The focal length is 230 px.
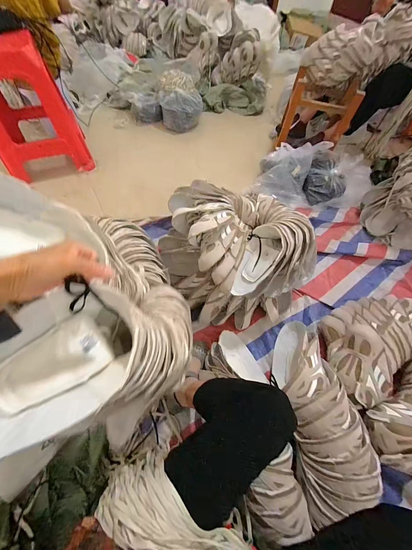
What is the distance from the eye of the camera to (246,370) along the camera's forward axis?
0.720 metres

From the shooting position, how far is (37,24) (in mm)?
993

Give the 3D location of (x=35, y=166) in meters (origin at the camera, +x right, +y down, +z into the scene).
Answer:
(-0.816, -0.519, 1.091)

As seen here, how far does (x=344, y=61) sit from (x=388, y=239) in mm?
839

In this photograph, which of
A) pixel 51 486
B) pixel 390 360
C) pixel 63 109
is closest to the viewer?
pixel 51 486

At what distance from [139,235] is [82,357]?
0.534 meters

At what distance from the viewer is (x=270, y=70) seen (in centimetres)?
181.3

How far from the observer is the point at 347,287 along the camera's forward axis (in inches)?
36.59

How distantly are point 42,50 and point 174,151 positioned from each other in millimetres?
723

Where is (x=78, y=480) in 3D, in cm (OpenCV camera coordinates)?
(-29.8, 48.0, 53.4)

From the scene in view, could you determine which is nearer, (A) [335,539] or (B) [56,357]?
(B) [56,357]

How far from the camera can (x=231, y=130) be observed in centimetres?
147.0

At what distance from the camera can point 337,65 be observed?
41.96 inches

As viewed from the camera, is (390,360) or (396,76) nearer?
(390,360)

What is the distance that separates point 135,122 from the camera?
146.3 centimetres

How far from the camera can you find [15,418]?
0.267m

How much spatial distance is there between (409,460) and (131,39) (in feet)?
8.999

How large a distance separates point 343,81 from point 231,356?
1.425m

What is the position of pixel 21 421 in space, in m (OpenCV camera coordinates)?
(-0.215, 0.171, 0.266)

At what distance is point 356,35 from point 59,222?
141.9 cm

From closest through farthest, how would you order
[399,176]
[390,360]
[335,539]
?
1. [335,539]
2. [390,360]
3. [399,176]

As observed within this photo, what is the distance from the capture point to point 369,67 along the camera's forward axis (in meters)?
1.057

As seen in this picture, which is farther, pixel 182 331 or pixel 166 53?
pixel 166 53
